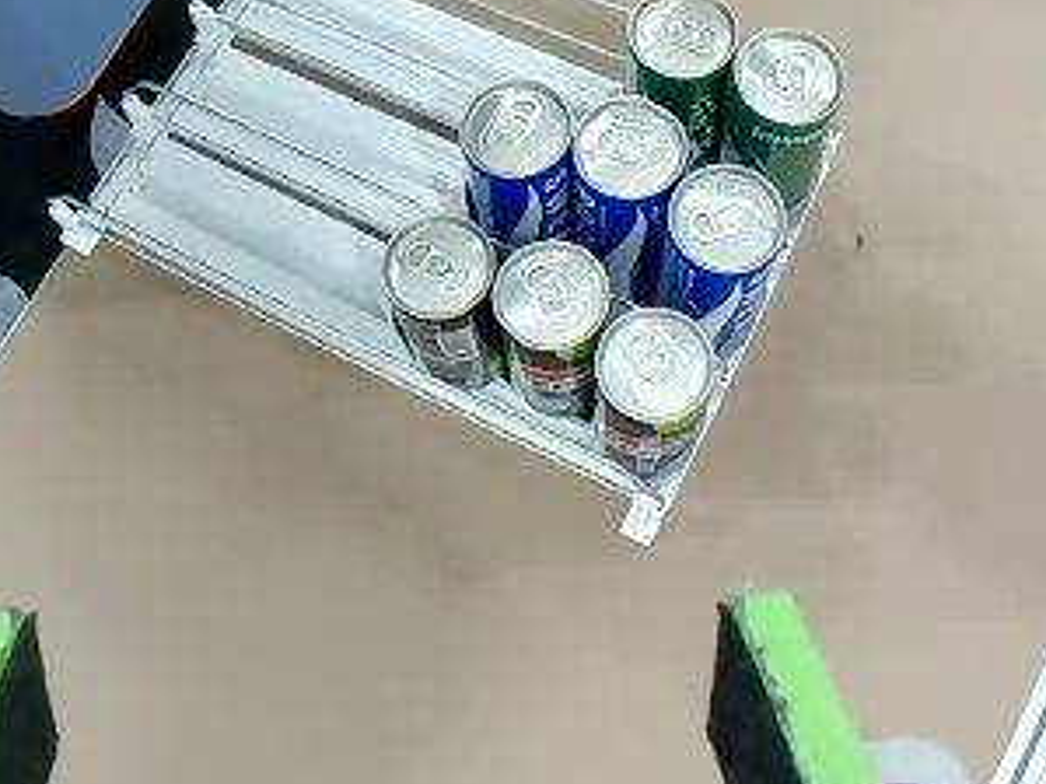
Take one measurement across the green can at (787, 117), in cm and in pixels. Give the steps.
True size: about 4.9 cm
Opposite edges: (730, 101), (831, 130)
Size in the image = sqrt((831 - 730)^2 + (130 - 101)^2) = 105 px
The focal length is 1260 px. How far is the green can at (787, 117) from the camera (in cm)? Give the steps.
Distance from the camera = focal length * true size / size in the image = 1260 * 4.9 / 105 = 58.8 cm
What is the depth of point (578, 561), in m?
0.621
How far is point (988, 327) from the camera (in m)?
0.634
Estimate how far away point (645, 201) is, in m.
0.544
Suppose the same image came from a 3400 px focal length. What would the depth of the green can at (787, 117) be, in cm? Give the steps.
Distance from the camera = focal length * true size / size in the image = 3400 * 4.9 / 105 = 158.7 cm
